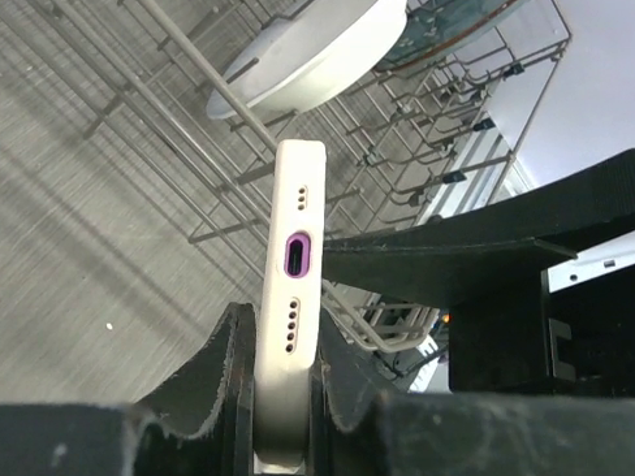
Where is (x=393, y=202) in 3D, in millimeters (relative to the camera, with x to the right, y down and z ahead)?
(80, -38, 550)

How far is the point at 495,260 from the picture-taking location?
7.09 inches

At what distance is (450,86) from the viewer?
0.650 metres

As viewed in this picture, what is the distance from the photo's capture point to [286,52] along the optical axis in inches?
13.89

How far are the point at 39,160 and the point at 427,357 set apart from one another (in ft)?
1.436

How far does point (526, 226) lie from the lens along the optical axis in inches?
6.71

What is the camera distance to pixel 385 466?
1.29 inches

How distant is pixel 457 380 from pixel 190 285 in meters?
0.279

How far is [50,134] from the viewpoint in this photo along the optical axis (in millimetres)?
377

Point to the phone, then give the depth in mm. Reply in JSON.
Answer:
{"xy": [297, 265], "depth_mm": 108}

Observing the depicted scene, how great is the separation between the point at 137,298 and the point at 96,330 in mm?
40

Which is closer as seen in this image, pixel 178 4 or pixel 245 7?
pixel 178 4

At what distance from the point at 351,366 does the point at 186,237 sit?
14.27 inches

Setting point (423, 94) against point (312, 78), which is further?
point (423, 94)

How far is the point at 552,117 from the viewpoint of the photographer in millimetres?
708

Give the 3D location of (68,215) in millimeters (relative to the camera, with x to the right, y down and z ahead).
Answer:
(-189, -17, 377)

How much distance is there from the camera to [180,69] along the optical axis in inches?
17.80

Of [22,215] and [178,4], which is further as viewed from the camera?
[178,4]
